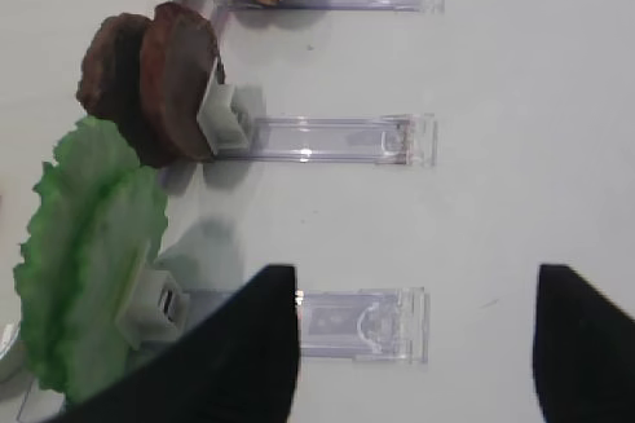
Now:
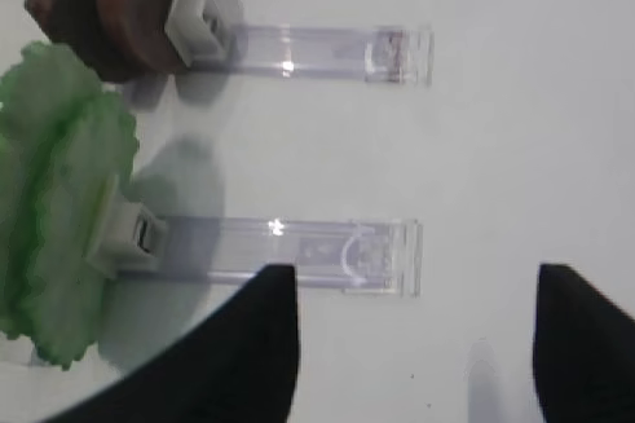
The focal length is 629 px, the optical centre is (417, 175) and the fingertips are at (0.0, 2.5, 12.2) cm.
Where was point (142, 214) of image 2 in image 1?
[168, 282]
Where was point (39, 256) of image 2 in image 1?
[77, 303]
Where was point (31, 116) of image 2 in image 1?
[81, 177]
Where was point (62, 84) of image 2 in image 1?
[107, 155]
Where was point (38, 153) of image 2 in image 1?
[84, 210]
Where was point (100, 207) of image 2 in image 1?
[131, 274]
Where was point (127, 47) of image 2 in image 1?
[163, 131]
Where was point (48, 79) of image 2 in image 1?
[96, 148]
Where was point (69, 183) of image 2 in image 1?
[107, 239]
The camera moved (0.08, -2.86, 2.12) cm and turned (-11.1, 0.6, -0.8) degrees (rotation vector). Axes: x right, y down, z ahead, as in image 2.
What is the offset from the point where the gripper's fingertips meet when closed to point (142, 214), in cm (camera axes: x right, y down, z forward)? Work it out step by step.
Same point in image 1: (168, 282)
Lens distortion: small
Corrected for the turn = (168, 282) rotated by (11.1, -0.6, 0.8) degrees = (163, 156)
Parallax in y = 156 - 214 = -58 px
Pixels from centre = 156 - 175 = -19 px
Depth = (focal length · move down - pixels from centre · move ahead) / parallax = (629 · (-2.86) - (-19) · 2.12) / (-58) = (-1798.94 - (-40.28)) / (-58) = -1758.66 / (-58) = 30.3 cm
Right of the camera ≈ -13.1 cm
Down from the camera ≈ 1.8 cm
Offset = (right, down, depth) - fingertips = (-13.1, 1.8, 30.3) - (0.0, 2.5, 12.2) = (-13.1, -0.7, 18.1) cm
Would closing now pinch that exact spot? no
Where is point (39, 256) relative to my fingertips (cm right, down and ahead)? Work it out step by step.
Same point in image 1: (77, 303)
Lens distortion: small
Corrected for the turn = (77, 303) rotated by (11.1, -0.6, 0.8) degrees = (74, 175)
Parallax in y = 175 - 256 = -81 px
Pixels from centre = 175 - 175 = 0 px
Depth = (focal length · move down - pixels from centre · move ahead) / parallax = (629 · (-2.86) - 0 · 2.12) / (-81) = (-1798.94 - 0) / (-81) = -1798.94 / (-81) = 22.2 cm
Right of the camera ≈ -13.2 cm
Down from the camera ≈ 2.8 cm
Offset = (right, down, depth) - fingertips = (-13.2, 2.8, 22.2) - (0.0, 2.5, 12.2) = (-13.2, 0.3, 10.0) cm
Would closing now pinch that exact spot? no
